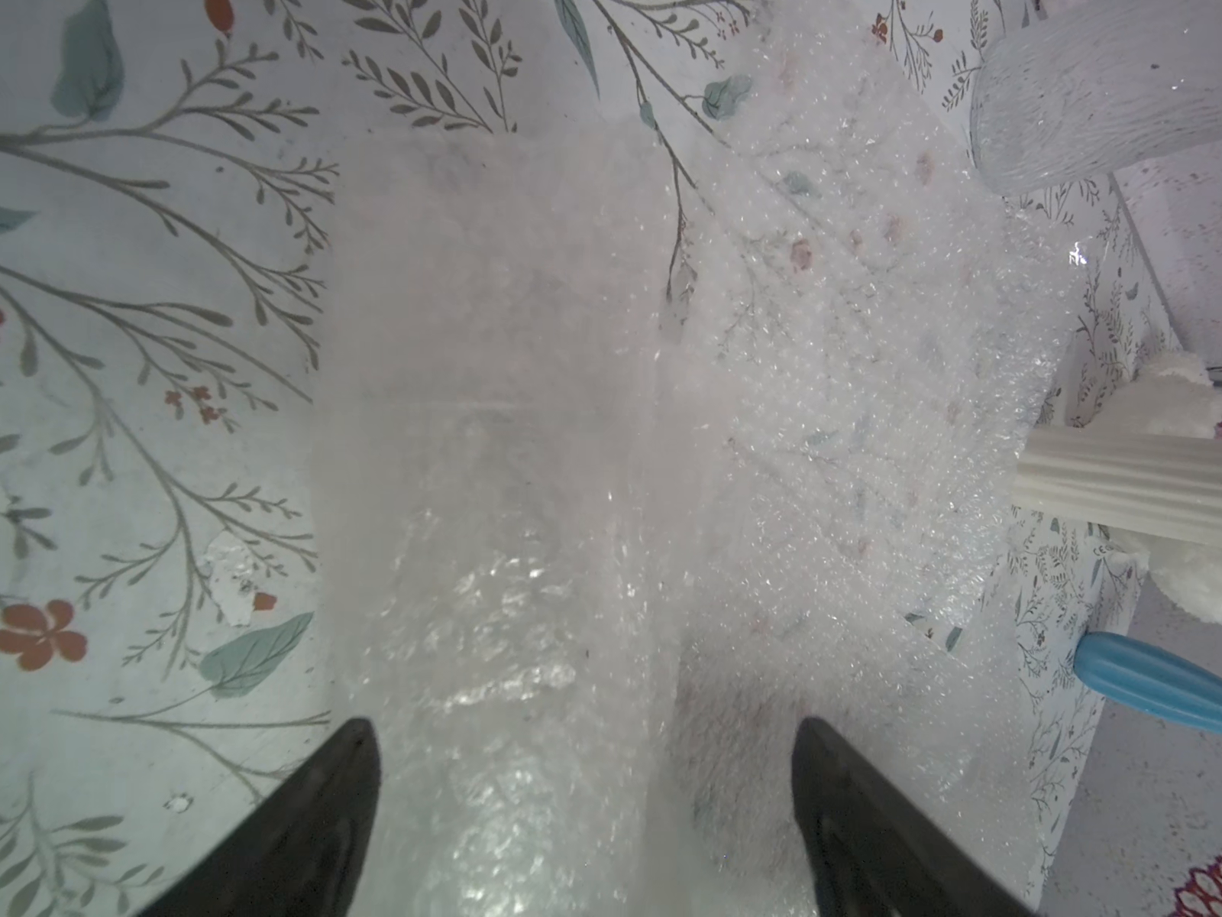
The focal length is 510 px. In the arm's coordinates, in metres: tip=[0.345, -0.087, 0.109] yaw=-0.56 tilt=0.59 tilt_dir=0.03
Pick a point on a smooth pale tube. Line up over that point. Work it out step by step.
Smooth pale tube: at (1119, 84)
Spot straight below the gripper: (455, 566)
Error right in the picture ≈ 0.323 m
Error up in the picture ≈ 0.194 m
Picture right, in the arm's axes = (cos(yaw), sin(yaw)) = (cos(-0.56), sin(-0.56)) = (0.847, -0.531)
Picture up, in the arm's axes = (-sin(yaw), cos(yaw)) = (0.531, 0.847)
Move = error right × picture right + error up × picture up = 0.323 × (0.847, -0.531) + 0.194 × (0.531, 0.847) = (0.377, -0.007) m
New position = tip + move = (0.345, -0.087) + (0.377, -0.007) = (0.722, -0.094) m
Length of the move = √(0.377² + (-0.007)²) = 0.377 m
Lined up before the move (within 0.02 m)? 0.377 ≥ 0.02, so no
